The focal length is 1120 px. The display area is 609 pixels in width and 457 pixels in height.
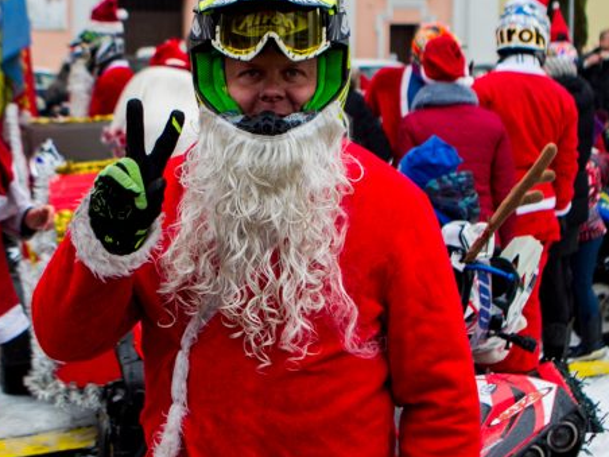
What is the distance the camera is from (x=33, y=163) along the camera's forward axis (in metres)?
6.56

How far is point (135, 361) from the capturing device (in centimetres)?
396

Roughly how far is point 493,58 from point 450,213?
2449cm

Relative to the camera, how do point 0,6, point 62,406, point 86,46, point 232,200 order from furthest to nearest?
point 86,46, point 0,6, point 62,406, point 232,200

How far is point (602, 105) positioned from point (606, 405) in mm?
6147

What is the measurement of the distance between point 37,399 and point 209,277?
4.16 m

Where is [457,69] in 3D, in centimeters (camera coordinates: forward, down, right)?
(531, -75, 72)

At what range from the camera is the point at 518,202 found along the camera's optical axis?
2.72 meters

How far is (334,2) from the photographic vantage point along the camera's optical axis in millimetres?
2006

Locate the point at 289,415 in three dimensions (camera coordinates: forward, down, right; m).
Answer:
(1.95, 0.32, -0.03)

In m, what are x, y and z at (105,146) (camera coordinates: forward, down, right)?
(6.68, -0.49, -1.19)

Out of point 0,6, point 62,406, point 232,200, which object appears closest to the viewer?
point 232,200

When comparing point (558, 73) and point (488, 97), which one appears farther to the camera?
point (558, 73)

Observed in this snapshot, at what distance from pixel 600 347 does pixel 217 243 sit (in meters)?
5.12

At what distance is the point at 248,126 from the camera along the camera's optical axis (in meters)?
1.93

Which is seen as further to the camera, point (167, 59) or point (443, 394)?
point (167, 59)

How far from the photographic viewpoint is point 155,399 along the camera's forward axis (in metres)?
2.11

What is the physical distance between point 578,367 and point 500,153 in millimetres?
2017

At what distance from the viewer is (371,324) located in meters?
1.99

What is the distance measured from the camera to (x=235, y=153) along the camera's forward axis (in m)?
1.93

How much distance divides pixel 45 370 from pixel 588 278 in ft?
10.4

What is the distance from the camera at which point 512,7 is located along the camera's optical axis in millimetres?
5681
